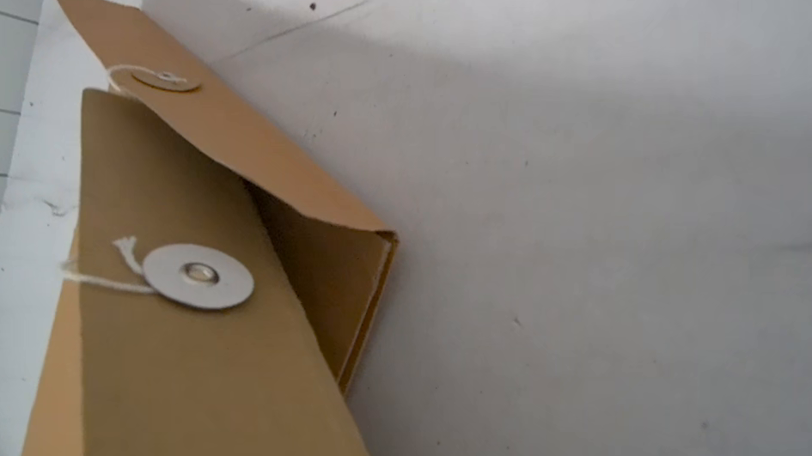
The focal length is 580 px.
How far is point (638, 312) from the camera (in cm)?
11.3
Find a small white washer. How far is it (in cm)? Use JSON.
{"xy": [202, 277], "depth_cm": 13.9}
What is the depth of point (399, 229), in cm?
16.1
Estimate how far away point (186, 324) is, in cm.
12.3
